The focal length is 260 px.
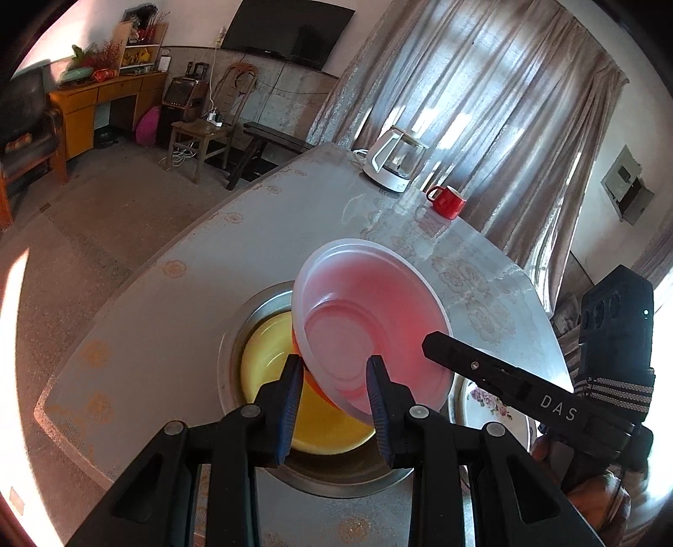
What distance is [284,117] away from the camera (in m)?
1.675

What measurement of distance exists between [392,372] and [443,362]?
0.126ft

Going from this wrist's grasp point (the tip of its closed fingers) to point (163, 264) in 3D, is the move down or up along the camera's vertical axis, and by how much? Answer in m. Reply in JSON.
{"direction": "up", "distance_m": 0.065}

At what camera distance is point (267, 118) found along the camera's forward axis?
169.4 centimetres

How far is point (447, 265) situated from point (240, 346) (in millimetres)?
465

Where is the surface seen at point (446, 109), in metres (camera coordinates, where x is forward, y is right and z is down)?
(1.301, 0.754, -1.245)

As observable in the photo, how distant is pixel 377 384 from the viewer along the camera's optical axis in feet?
0.318

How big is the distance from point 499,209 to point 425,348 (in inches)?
74.65

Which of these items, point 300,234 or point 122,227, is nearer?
point 300,234

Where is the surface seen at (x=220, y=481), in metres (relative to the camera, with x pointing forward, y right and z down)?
(0.046, -0.027, 0.045)

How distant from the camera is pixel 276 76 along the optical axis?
56.82 inches

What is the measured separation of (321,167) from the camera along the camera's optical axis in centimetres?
56.4

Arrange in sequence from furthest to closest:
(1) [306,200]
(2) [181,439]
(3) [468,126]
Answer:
(3) [468,126] → (1) [306,200] → (2) [181,439]

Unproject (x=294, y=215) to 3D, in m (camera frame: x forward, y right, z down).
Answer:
(0.379, -0.061, -0.119)

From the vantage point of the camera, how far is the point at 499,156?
1373mm

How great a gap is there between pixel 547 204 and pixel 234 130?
2.465 m

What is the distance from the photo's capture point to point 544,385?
81 millimetres

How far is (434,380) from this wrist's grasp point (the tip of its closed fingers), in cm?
6.9

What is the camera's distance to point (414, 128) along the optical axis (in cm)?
145.4

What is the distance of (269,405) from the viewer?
81mm

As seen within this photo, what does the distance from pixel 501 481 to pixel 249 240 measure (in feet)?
1.047

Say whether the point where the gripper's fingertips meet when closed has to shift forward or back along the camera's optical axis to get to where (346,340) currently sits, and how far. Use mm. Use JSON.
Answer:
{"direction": "forward", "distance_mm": 42}

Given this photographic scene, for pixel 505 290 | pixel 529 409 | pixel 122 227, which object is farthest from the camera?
pixel 122 227

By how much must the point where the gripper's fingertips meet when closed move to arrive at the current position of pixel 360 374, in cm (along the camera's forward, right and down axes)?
(3.2, 1.7, 1.8)

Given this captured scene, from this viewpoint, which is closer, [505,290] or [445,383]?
[445,383]

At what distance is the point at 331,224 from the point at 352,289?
0.252m
